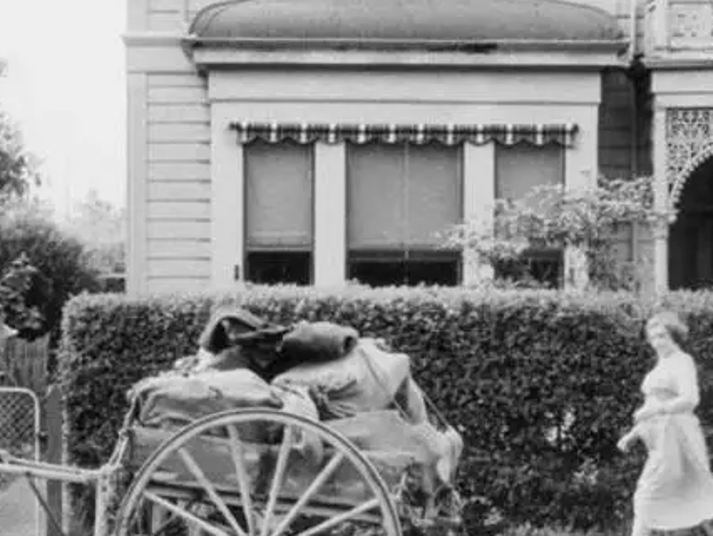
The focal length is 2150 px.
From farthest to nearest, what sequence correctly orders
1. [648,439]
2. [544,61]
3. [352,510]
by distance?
[544,61] > [648,439] > [352,510]

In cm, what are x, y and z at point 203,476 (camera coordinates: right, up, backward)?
(-69, -94, -967)

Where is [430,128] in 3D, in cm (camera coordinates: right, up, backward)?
(74, 138, -2126)

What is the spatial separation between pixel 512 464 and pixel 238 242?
6.32 metres

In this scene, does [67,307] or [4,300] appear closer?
[67,307]

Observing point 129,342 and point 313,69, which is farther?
point 313,69

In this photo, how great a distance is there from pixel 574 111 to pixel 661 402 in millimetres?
6987

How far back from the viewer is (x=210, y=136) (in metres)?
21.7

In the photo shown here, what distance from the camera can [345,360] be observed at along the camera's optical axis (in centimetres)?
1017

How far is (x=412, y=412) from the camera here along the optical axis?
1052 centimetres

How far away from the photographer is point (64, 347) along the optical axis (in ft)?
51.2

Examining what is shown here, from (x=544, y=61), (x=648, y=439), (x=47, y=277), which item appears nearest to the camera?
(x=648, y=439)

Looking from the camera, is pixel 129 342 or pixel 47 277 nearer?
pixel 129 342

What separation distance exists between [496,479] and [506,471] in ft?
0.31

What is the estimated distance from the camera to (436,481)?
10.1 m

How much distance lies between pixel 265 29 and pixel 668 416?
7881 millimetres

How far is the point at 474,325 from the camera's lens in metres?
15.6

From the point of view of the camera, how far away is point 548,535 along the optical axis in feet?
50.8

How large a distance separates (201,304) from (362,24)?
639 centimetres

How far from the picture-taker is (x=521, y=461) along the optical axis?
15642 millimetres

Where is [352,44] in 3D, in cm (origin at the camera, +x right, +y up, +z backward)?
(-4, 219, -2103)

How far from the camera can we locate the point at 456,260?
70.4ft

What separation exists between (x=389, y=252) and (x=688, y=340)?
6192mm
